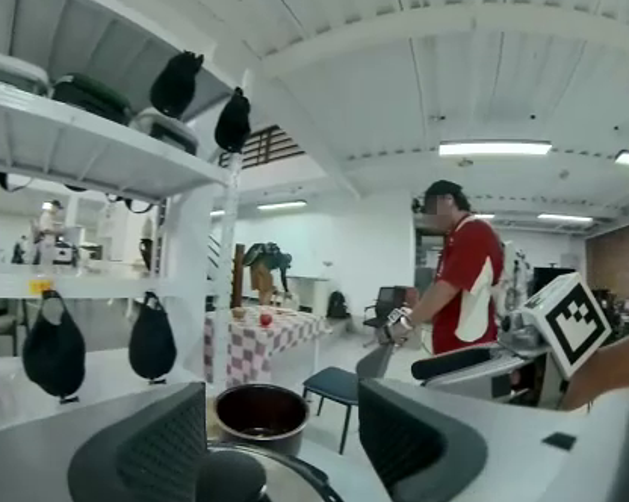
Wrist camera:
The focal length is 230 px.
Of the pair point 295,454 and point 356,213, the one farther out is point 356,213.
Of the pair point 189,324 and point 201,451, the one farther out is point 189,324.
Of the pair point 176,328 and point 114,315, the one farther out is point 114,315.
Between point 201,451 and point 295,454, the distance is 47.7 cm.
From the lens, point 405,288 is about 373.6 cm away.
